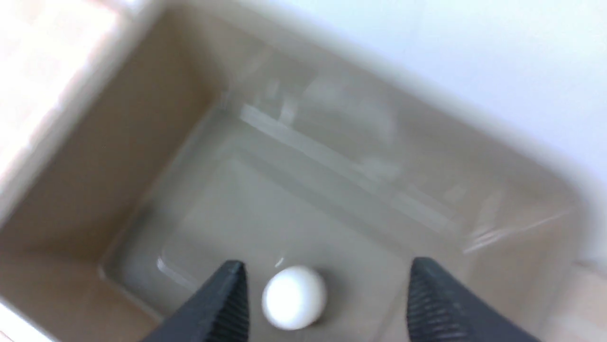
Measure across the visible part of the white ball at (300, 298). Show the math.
Actual span ≈ 4.4 cm
Opposite edges: (262, 298), (326, 298)
Apparent span = 326 − 262 = 64 px
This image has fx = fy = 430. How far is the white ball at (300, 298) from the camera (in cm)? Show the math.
Distance = focal length × actual span ÷ apparent span = 430 × 4.4 ÷ 64 = 29.6 cm
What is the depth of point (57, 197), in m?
0.276
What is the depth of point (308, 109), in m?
0.310
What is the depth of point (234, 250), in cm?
33.3
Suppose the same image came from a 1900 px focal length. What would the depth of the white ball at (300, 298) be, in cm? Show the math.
Distance = focal length × actual span ÷ apparent span = 1900 × 4.4 ÷ 64 = 130.6 cm
